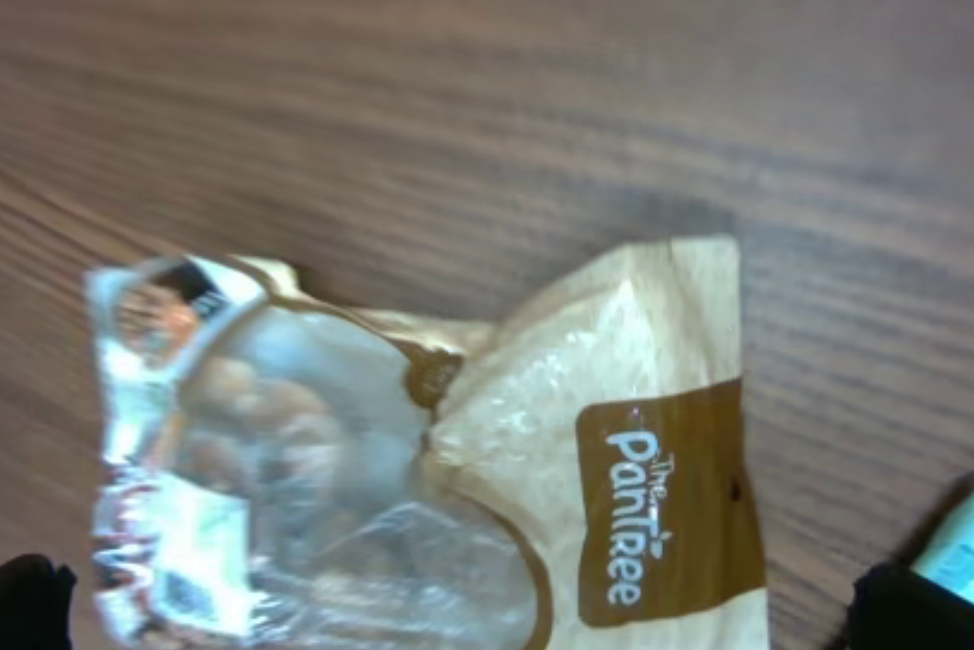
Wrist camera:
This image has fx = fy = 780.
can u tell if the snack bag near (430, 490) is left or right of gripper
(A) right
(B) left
B
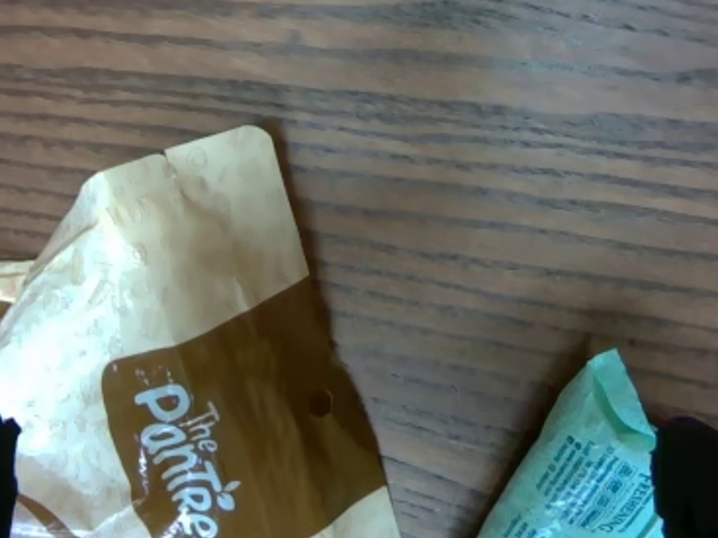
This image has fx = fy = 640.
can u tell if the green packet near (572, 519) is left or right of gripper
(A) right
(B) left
A
